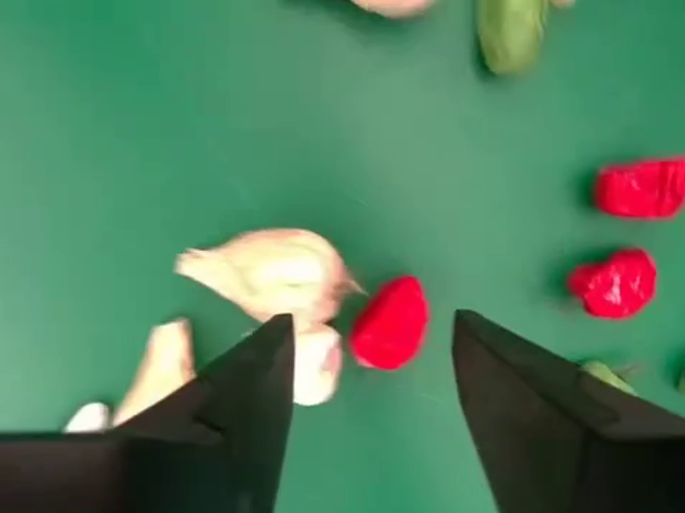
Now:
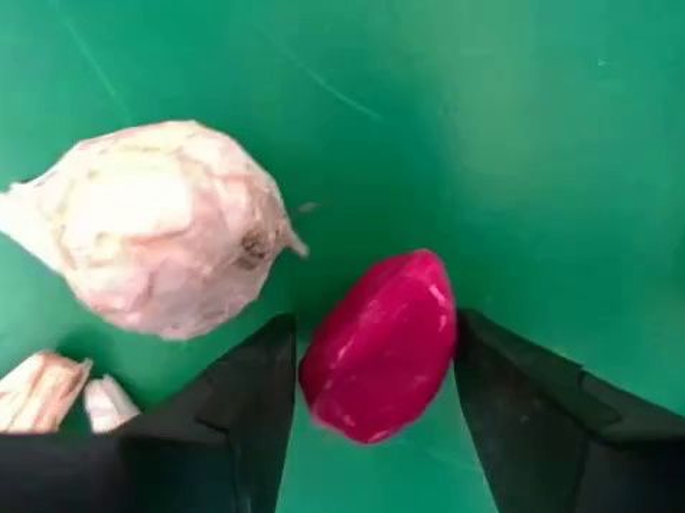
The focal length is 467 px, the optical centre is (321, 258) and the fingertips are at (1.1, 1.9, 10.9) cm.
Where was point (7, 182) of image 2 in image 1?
[186, 247]
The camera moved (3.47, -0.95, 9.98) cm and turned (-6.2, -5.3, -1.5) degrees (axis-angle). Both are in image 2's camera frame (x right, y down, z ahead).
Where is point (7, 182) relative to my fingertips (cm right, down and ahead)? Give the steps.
Match in image 1: (186, 247)
Lens distortion: small
Without the rotation = (186, 247) rotated by (6.2, 5.3, 1.5) degrees = (232, 194)
Disparity in x = 232 - 7 = 225 px
Pixels from centre = 232 - 321 = -89 px
Depth = (focal length · move right - pixels from centre · move ahead) / disparity = (467 · 3.47 - (-89) · 9.98) / 225 = (1620.49 - (-888.22)) / 225 = 2508.71 / 225 = 11.1 cm
Right of the camera = (x - centre x) · depth / focal length = (7 - 321) · 11.1 / 467 = -7.5 cm
Down from the camera = (y - centre y) · depth / focal length = (182 - 258) · 11.1 / 467 = -1.8 cm
Offset = (right, down, depth) - fingertips = (-7.5, -1.8, 11.1) - (1.1, 1.9, 10.9) = (-8.6, -3.7, 0.2) cm
Between the fingers? no
